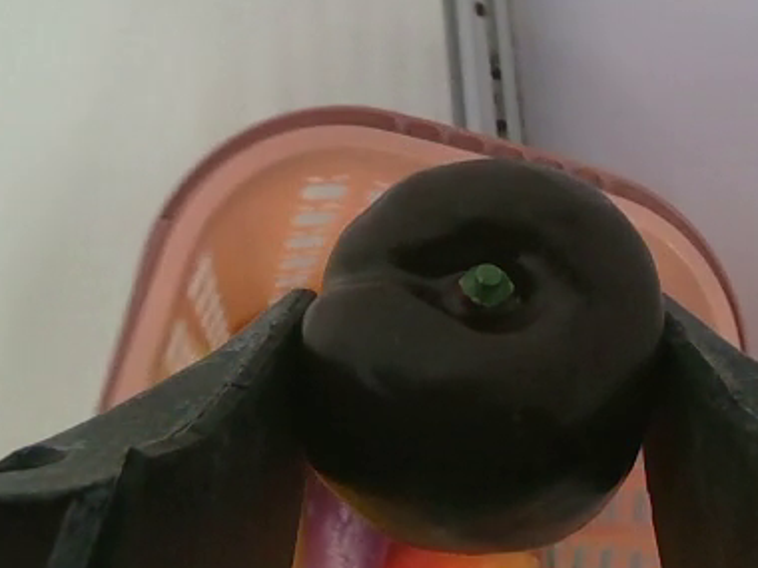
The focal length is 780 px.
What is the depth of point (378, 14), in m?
0.478
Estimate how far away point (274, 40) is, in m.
0.448
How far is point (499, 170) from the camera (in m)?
0.128
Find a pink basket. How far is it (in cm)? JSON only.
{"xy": [224, 248], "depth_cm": 25.4}
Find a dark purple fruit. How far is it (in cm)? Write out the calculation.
Pixel: (483, 335)
Endpoints: (447, 551), (508, 159)
Apparent size = sqrt((508 - 447)^2 + (551 - 159)^2) = 397 px
Physical size ≈ 6.1 cm
Depth = focal length * physical size / apparent size = 780 * 6.1 / 397 = 12.0 cm
